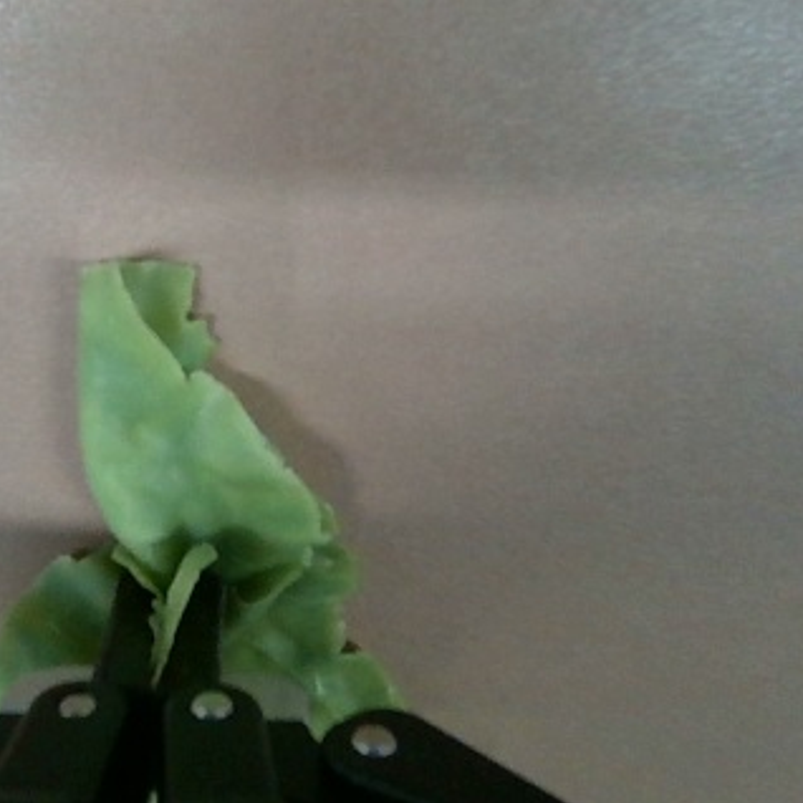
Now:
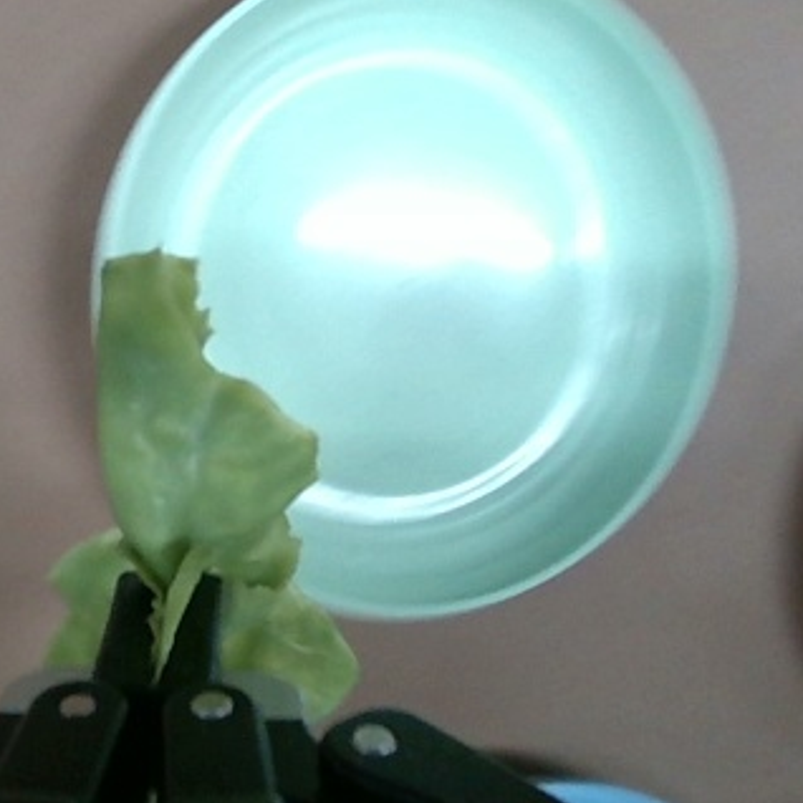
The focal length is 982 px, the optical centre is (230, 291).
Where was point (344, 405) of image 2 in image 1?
out of view
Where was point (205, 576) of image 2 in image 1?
moved
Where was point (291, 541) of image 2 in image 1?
moved
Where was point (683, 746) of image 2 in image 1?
out of view
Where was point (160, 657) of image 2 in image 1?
on the gripper
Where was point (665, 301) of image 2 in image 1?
out of view
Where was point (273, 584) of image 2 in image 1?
moved
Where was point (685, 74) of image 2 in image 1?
out of view
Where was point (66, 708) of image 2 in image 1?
on the gripper
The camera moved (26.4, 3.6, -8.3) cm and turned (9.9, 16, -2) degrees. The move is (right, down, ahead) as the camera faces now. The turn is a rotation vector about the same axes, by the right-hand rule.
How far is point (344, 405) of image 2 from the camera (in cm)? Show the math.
In image 1: out of view, so can't triangulate
Depth ≈ 30.0 cm
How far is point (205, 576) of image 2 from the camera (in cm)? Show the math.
In image 1: it moved, so can't triangulate
Depth ≈ 15.3 cm
